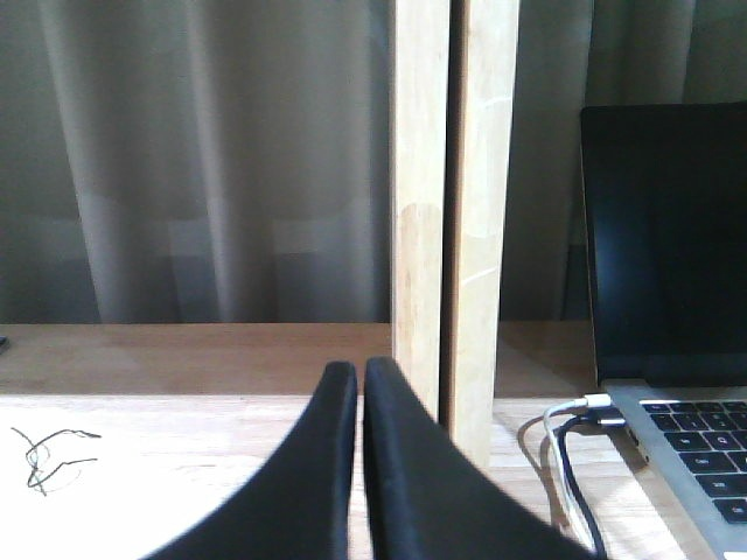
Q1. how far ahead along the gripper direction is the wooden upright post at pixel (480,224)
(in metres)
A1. Approximately 0.132 m.

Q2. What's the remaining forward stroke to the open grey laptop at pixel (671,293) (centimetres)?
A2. The open grey laptop at pixel (671,293): 30.2 cm.

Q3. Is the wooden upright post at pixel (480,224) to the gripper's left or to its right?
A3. Right, judging by the image.

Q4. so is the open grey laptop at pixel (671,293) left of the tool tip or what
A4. No.

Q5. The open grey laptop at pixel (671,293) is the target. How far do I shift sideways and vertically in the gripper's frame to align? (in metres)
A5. It's 0.244 m right and 0.120 m down.

